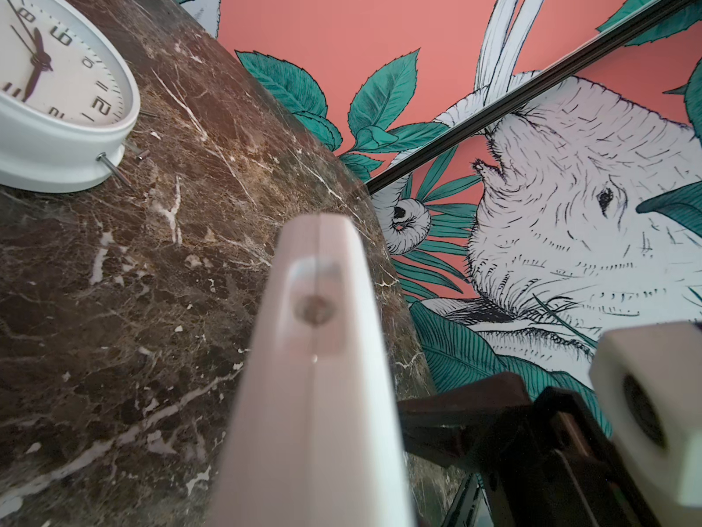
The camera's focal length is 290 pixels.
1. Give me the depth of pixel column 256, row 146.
It's roughly 16.5 in from the lens.
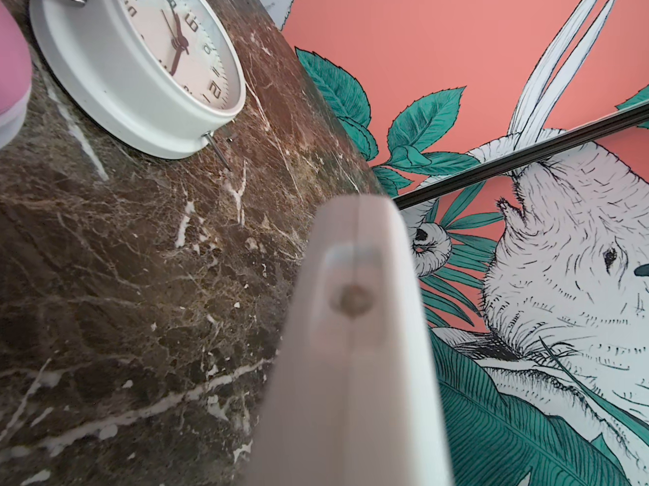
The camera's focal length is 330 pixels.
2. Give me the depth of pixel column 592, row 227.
It's roughly 29.0 in from the lens.
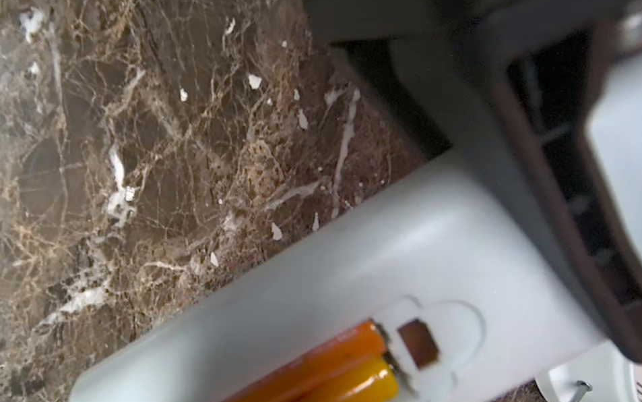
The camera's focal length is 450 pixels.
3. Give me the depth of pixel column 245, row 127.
It's roughly 8.7 in from the lens.
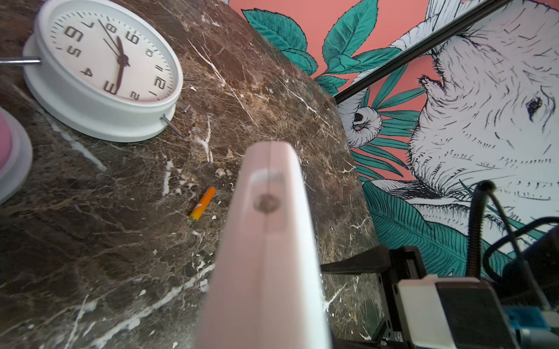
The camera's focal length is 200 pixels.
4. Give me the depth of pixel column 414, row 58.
It's roughly 28.4 in from the lens.
